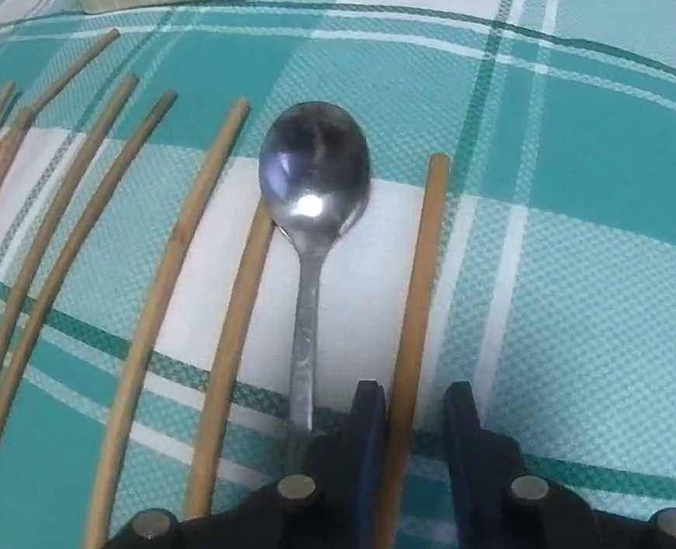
Query: Estimate how far from the lens the surface at 543,5 is.
Result: Roughly 18.6 cm from the viewpoint.
Query: Which is the closer of the two, the surface at 426,503 or the surface at 29,208?
Result: That's the surface at 426,503.
Query: Let me know the depth of the surface at 368,98.
Result: 17.2 cm.
